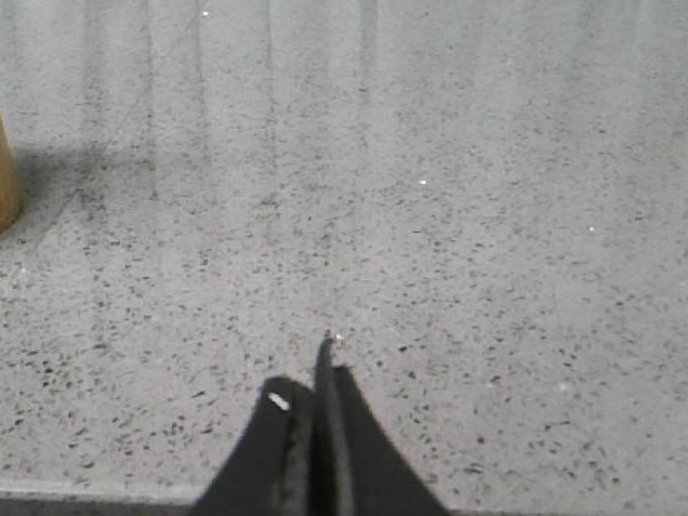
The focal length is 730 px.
What's the z-distance of the surface at x=506, y=190 from the camera? Answer in a sentence.

The surface at x=506, y=190 is at a depth of 30.8 cm.

So how far away from us is the surface at x=64, y=375 in this picture? Answer in a sentence.

In this image, the depth of the surface at x=64, y=375 is roughly 21.2 cm.

Estimate the distance from the camera to the surface at x=206, y=288. Answer in a sentence.

The distance between the lens and the surface at x=206, y=288 is 24.9 cm.

Depth to the surface at x=402, y=479, please. Answer in a sentence.

From the lens, the surface at x=402, y=479 is about 8.3 cm away.

Compared with the surface at x=260, y=479, is the surface at x=58, y=338 farther from the camera? Return a boolean.

True

